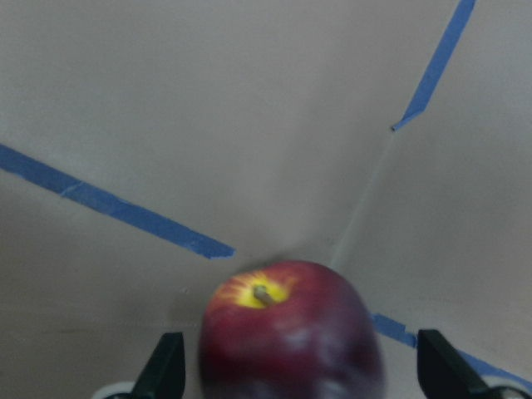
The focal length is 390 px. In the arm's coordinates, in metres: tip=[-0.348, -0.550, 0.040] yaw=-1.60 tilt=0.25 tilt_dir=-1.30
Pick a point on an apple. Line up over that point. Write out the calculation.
Apple: pixel (291, 341)
Spot straight below the gripper: (294, 334)
Error right in the picture ≈ -0.001 m
Error up in the picture ≈ -0.003 m
Picture right, in the arm's axes = (cos(yaw), sin(yaw)) = (cos(-1.60), sin(-1.60)) = (-0.029, -1.000)
Picture up, in the arm's axes = (-sin(yaw), cos(yaw)) = (1.000, -0.029)
Move = error right × picture right + error up × picture up = -0.001 × (-0.029, -1.000) + (-0.003) × (1.000, -0.029) = (-0.003, 0.001) m
New position = tip + move = (-0.348, -0.550) + (-0.003, 0.001) = (-0.351, -0.549) m
Length of the move = √((-0.003)² + 0.001²) = 0.003 m
Lined up before moving (within 0.02 m)? 0.003 < 0.02, so yes
